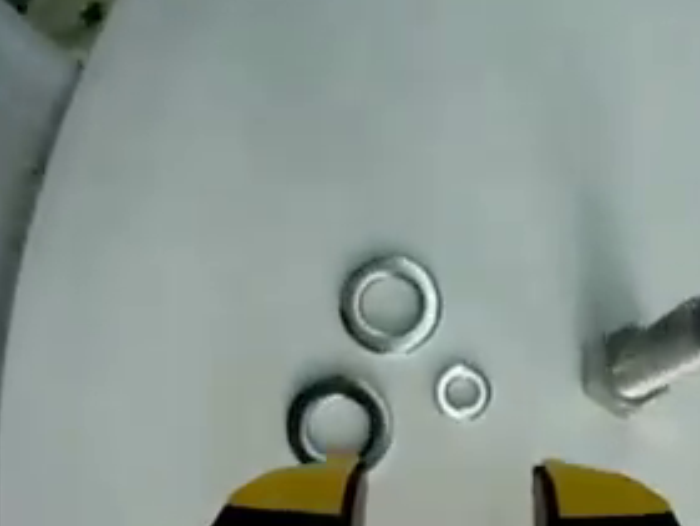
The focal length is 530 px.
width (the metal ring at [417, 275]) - 0.035m
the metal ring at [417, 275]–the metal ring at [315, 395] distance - 0.056m
